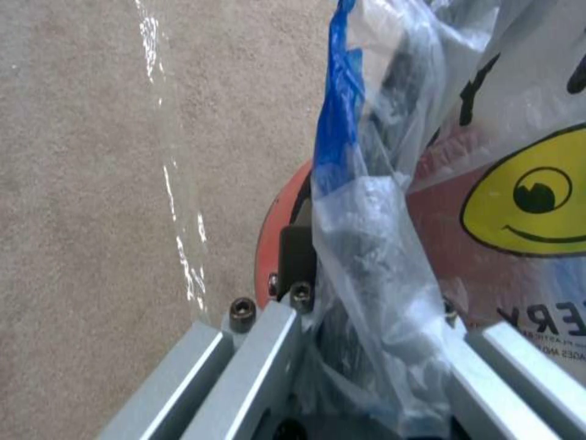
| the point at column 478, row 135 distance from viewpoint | 13.1 cm. |
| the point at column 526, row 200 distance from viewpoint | 13.8 cm. |
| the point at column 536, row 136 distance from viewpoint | 12.6 cm. |
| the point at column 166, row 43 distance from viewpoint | 51.3 cm. |
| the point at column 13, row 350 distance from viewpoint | 36.6 cm. |
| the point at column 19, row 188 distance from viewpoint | 40.4 cm. |
